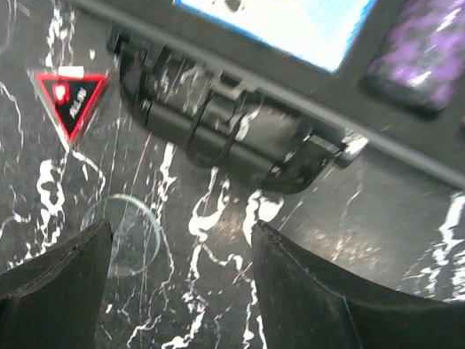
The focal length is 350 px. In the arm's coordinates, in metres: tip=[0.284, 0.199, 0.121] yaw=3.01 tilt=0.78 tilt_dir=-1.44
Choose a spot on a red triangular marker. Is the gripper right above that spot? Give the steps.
Red triangular marker: at (73, 97)
Going straight down, the gripper lands at: (218, 193)
Offset right in the image ≈ -0.108 m
Offset up in the image ≈ 0.069 m
Image right, in the arm's axes = (cos(yaw), sin(yaw)) = (cos(3.01), sin(3.01)) = (-0.991, 0.131)
Image up, in the arm's axes = (-sin(yaw), cos(yaw)) = (-0.131, -0.991)
Move = offset right * image right + offset up * image up = -0.108 * (-0.991, 0.131) + 0.069 * (-0.131, -0.991) = (0.098, -0.083) m
Target = tip + move = (0.284, 0.199) + (0.098, -0.083) = (0.382, 0.116) m
Length of the move = sqrt(0.098^2 + (-0.083)^2) = 0.128 m
Lined up (within 0.02 m)? 0.128 >= 0.02, so no
